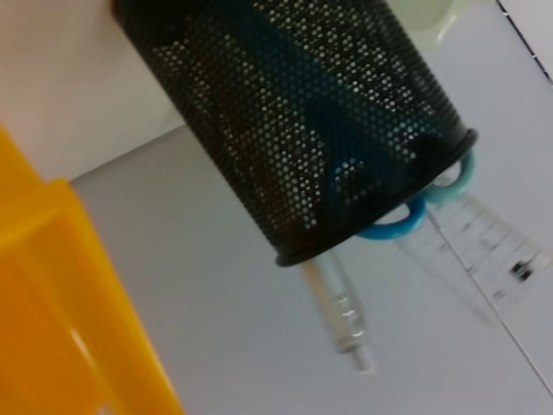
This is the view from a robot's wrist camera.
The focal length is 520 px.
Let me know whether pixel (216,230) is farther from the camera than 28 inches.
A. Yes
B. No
B.
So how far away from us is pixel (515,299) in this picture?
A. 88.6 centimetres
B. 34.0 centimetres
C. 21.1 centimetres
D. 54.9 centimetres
D.
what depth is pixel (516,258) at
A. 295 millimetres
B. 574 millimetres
B.
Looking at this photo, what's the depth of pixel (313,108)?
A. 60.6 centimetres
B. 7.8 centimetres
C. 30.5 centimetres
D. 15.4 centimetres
D.
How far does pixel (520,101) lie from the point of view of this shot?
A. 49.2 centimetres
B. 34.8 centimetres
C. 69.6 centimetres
C.
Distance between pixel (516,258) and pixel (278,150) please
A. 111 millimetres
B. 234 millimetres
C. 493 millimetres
C.
